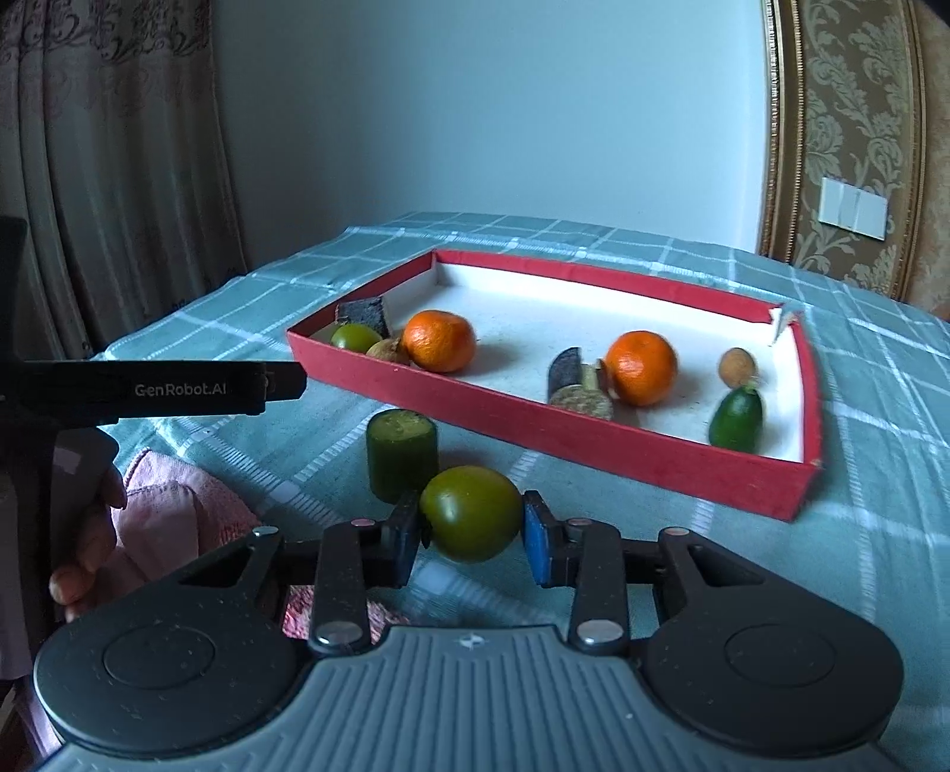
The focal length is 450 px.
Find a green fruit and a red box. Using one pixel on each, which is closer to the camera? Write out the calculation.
Green fruit: pixel (473, 508), depth ≈ 12.1 cm
Red box: pixel (743, 481), depth ≈ 16.5 cm
Depths: 12.1 < 16.5
Closer: green fruit
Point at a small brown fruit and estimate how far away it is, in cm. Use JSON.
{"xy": [737, 366], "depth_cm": 24.0}
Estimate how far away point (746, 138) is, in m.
0.628
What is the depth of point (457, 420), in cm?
23.4
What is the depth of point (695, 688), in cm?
4.2
